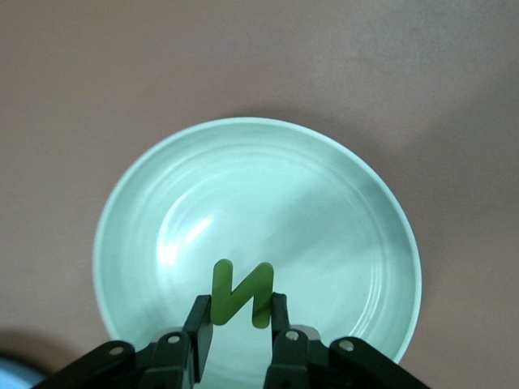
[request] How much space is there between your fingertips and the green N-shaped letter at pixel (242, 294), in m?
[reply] 0.021 m away.
